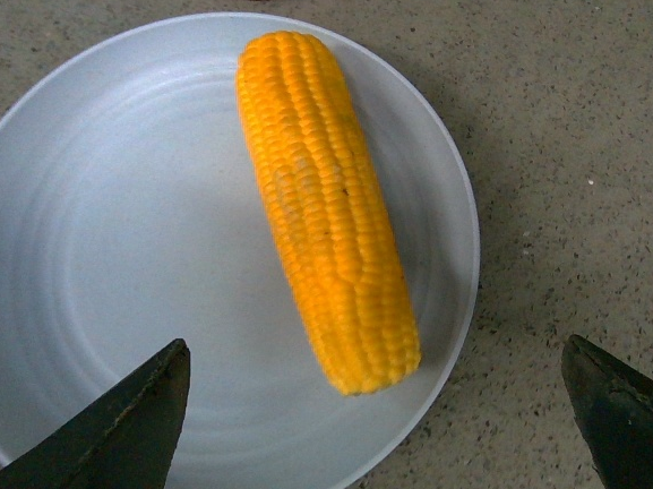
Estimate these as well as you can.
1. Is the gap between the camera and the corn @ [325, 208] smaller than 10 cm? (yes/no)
No.
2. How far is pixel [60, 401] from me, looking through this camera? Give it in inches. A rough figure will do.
7 in.
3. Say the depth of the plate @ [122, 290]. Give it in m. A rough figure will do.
0.21 m.
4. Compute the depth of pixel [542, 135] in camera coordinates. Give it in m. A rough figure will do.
0.24 m.
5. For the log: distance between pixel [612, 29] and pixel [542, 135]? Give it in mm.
91 mm.
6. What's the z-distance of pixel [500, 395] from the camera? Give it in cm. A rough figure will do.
19 cm.
